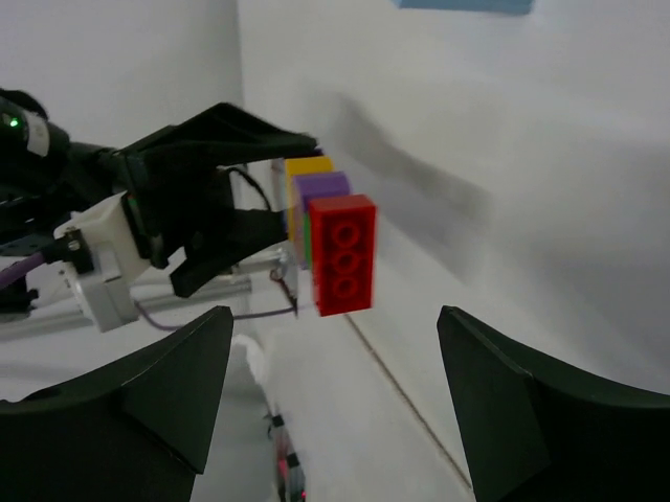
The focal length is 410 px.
Q: Could you figure out which of point x=361, y=82 and point x=595, y=240 is farther away?
A: point x=361, y=82
Q: what's the real distance point x=255, y=124 to point x=581, y=62
Report lengths in inches. Roughly is fine. Number only.
A: 8
Q: Tell me the distance from the viewpoint to point x=255, y=124. Report lengths in inches. Roughly is fine. Number only.
A: 12
Q: Is point x=63, y=407 further away from the camera than point x=581, y=62?
A: Nope
Q: Could you estimate how far point x=605, y=84 is from the camera? Report lengths in inches. Roughly is fine. Number only.
A: 7
Q: depth of point x=375, y=150
Report lengths in inches. Roughly is fine. Number only.
A: 14
Q: How far is point x=63, y=407 away from point x=375, y=150? Report lengths in inches. Roughly is fine. Number only.
A: 13
